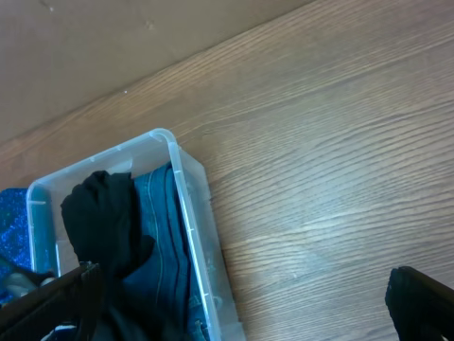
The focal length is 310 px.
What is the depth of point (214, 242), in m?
0.491
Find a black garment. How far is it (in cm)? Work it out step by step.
Location: (99, 207)
Opposite edges: (89, 176), (124, 276)
Size in pixels = sqrt((124 - 89)^2 + (276 - 176)^2) = 106 px
True size: about 16.3 cm
Distance from the camera = focal length * true size / size in pixels = 310 * 16.3 / 106 = 47.7 cm
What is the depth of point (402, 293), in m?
0.087
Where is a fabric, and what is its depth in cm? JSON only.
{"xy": [3, 233], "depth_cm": 59.5}
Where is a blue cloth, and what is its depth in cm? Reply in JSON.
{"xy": [163, 283], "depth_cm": 44.7}
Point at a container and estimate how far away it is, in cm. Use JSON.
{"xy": [144, 152], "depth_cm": 46.8}
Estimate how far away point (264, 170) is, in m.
0.519
